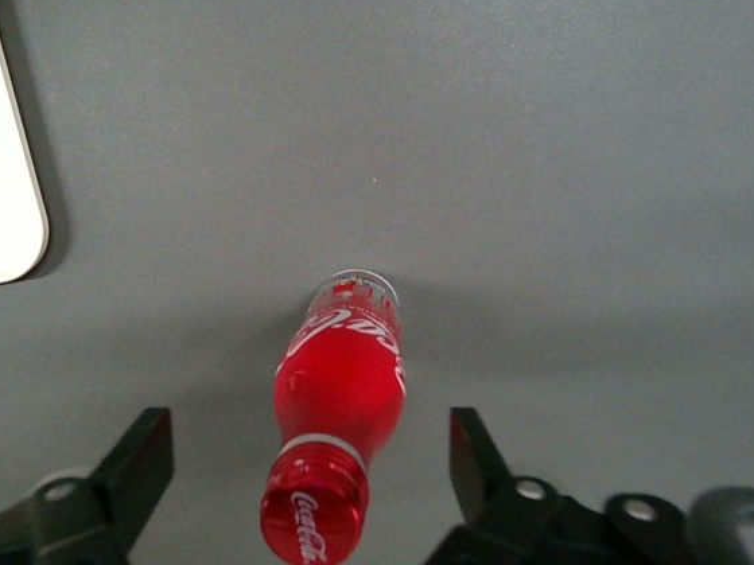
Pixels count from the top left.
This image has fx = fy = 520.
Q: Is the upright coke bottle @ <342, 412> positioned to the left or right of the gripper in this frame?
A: Right!
